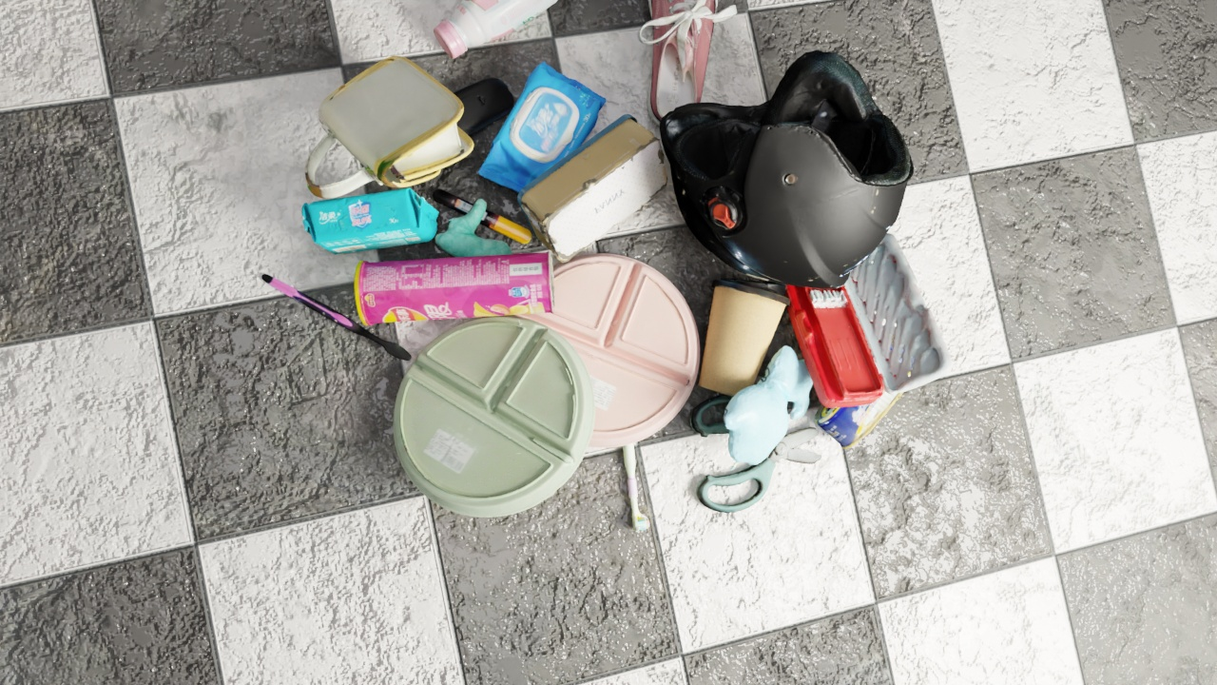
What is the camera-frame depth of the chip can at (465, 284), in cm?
96.0
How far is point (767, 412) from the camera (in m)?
0.97
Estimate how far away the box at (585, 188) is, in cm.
99.4
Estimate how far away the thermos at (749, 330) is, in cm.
102.0
